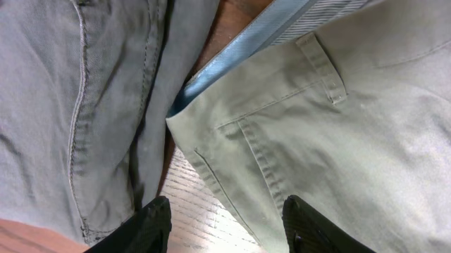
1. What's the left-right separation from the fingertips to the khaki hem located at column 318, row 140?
6.8 cm to the right or so.
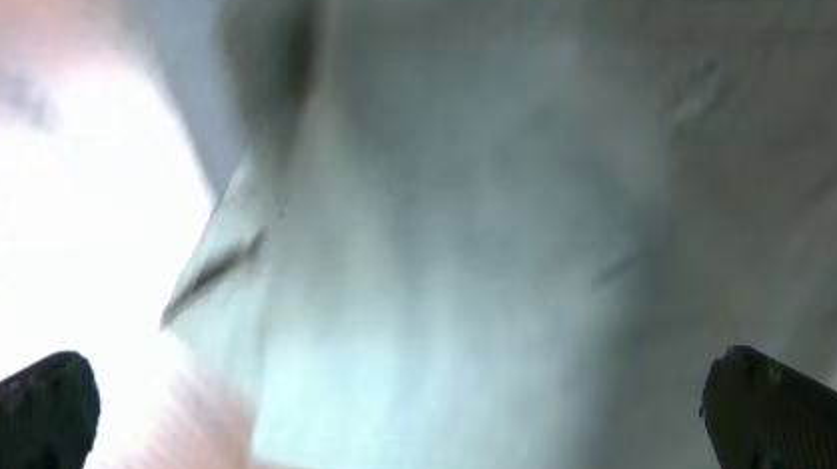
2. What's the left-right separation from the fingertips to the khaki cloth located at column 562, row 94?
3.7 cm to the right or so.
